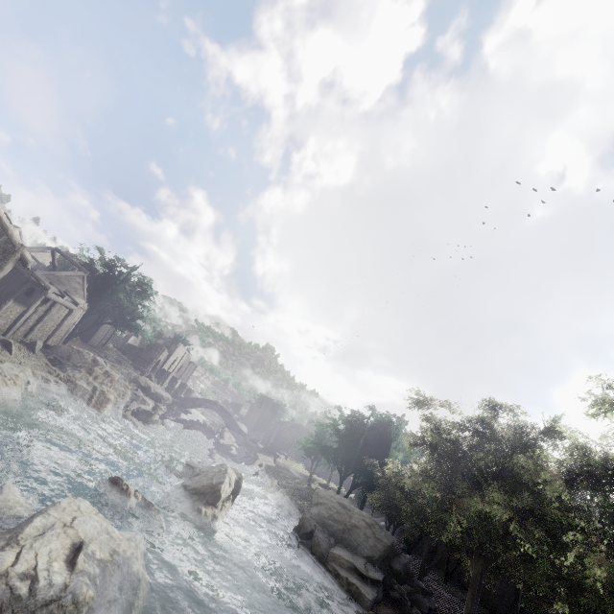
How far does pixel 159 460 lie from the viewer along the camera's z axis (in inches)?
994

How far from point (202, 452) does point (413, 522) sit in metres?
26.3

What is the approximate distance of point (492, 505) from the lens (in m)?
13.7

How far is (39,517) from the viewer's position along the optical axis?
9078 mm

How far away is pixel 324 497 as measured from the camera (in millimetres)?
24703

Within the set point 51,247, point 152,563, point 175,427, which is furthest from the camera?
point 175,427

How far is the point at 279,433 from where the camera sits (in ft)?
211

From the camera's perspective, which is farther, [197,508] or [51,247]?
[51,247]

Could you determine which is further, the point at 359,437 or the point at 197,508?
the point at 359,437

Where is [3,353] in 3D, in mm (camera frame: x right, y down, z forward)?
(-22424, 3436, 22672)

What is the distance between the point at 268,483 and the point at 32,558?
31.2 metres

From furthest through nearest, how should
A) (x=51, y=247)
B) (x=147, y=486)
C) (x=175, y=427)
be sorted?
(x=175, y=427), (x=51, y=247), (x=147, y=486)

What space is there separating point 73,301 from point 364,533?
110ft

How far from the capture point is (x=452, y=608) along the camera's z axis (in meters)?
20.7

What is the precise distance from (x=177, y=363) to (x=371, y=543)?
67287mm

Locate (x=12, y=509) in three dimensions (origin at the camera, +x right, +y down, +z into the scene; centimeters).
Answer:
(-991, 684, 1035)

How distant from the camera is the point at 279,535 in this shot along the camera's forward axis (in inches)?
890

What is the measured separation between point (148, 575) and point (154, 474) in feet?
43.7

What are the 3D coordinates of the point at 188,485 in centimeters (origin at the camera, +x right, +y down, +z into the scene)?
(-722, 1091, 1872)

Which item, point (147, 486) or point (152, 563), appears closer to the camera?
point (152, 563)

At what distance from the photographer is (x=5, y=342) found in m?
23.4

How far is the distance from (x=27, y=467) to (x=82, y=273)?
77.7 feet
